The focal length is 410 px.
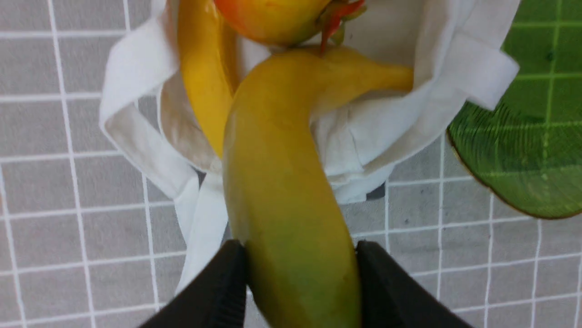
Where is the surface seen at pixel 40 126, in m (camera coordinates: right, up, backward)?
(-0.176, 0.030, -0.288)

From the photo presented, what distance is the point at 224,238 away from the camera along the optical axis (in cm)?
29.3

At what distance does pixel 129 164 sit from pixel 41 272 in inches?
4.05

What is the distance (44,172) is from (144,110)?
8.3 centimetres

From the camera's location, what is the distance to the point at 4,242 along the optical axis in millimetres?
296

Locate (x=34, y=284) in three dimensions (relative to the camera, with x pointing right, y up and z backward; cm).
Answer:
(-19.0, -8.5, -30.4)

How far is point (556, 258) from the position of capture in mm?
383

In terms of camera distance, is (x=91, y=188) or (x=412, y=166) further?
(x=412, y=166)

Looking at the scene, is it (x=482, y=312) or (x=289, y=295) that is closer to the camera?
(x=289, y=295)

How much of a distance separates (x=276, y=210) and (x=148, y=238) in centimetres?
23.7

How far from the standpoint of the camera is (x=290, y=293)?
0.096 m

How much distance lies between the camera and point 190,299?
0.272ft

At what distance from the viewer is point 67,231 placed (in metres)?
0.303

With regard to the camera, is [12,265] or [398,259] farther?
[398,259]

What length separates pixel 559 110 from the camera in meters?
0.354

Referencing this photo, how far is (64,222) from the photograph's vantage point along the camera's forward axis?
11.86 inches

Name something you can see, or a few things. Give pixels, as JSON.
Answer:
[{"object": "open canvas bag", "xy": [377, 123]}]

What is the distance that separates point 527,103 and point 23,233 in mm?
408
